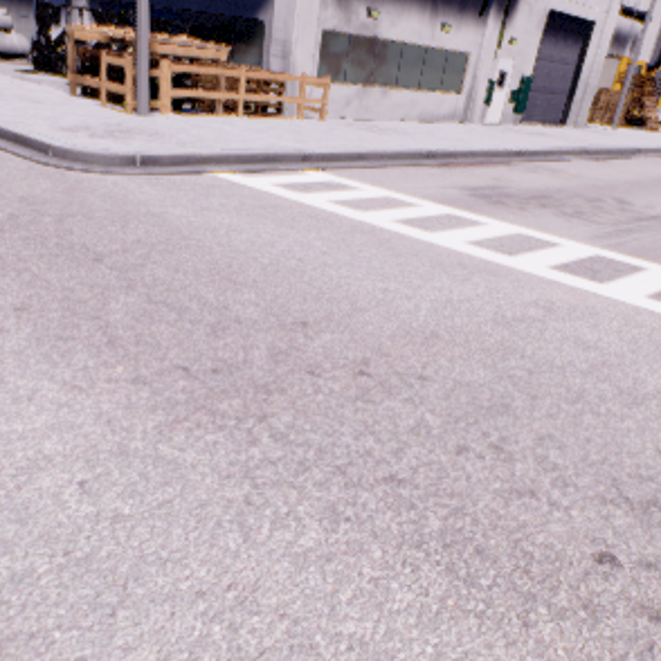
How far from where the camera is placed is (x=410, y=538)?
13.0ft

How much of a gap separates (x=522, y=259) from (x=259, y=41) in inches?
673

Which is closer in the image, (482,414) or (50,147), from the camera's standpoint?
(482,414)

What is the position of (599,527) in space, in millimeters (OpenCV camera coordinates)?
(1658, 1230, 4370)

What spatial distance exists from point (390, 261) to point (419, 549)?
636 centimetres

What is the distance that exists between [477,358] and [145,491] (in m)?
3.83

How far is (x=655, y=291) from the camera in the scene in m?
10.4

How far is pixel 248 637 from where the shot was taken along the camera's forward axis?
119 inches

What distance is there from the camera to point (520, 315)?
27.6 feet

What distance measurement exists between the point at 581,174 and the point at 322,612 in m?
21.5

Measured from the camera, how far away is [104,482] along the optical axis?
404 centimetres

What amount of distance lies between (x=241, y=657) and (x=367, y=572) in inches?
36.5

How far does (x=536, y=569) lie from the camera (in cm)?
385

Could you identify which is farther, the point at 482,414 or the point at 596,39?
the point at 596,39

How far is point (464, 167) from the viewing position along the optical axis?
804 inches

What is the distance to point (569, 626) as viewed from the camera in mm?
3434

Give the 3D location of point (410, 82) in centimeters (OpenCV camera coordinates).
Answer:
(288, -883, 2965)

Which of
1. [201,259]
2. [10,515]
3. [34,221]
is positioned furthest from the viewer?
[34,221]

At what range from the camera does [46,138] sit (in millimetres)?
13543

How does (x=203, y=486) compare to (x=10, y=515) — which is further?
(x=203, y=486)

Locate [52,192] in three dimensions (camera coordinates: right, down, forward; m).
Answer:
(-4.07, -1.91, 10.98)

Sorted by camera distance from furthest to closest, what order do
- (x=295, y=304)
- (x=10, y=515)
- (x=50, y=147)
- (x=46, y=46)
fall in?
(x=46, y=46)
(x=50, y=147)
(x=295, y=304)
(x=10, y=515)

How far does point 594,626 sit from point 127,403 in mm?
3327
